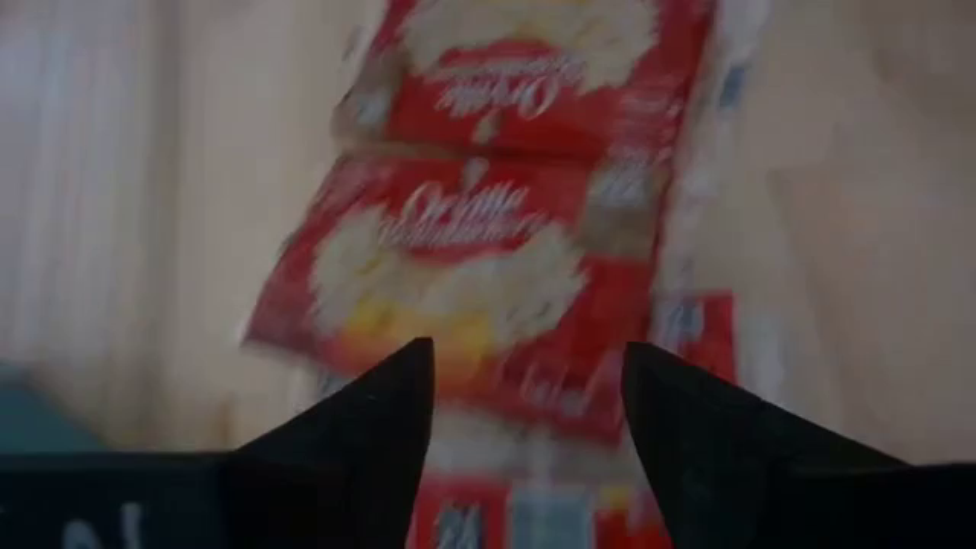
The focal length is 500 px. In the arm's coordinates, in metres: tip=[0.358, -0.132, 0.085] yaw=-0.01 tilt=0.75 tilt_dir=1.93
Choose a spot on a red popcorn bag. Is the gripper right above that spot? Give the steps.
Red popcorn bag: at (543, 77)
Where the gripper would land: (577, 392)
Gap right in the picture ≈ -0.006 m
Gap up in the picture ≈ 0.129 m
Picture right, in the arm's axes = (cos(yaw), sin(yaw)) = (cos(-0.01), sin(-0.01)) = (1.000, -0.010)
Picture up, in the arm's axes = (-sin(yaw), cos(yaw)) = (0.010, 1.000)
Move = gap right * picture right + gap up * picture up = -0.006 * (1.000, -0.010) + 0.129 * (0.010, 1.000) = (-0.005, 0.129) m
Target = tip + move = (0.358, -0.132) + (-0.005, 0.129) = (0.353, -0.003) m
Length of the move = sqrt((-0.005)^2 + 0.129^2) = 0.129 m
Lined up (within 0.02 m)? 0.129 >= 0.02, so no
